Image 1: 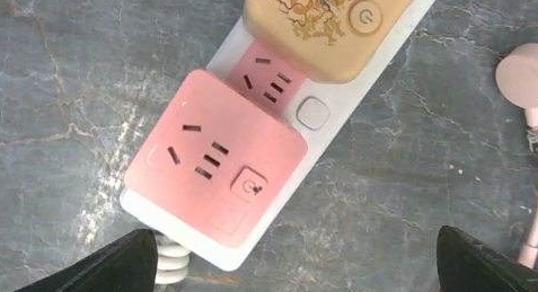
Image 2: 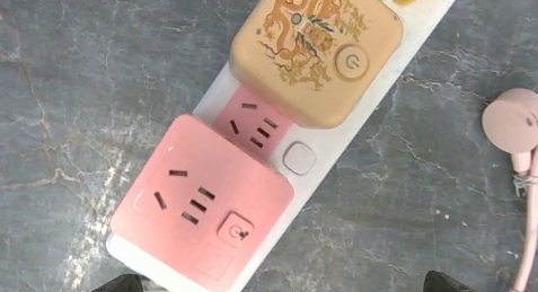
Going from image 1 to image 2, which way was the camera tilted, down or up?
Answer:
up
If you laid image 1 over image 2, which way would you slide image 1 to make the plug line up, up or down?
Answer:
down
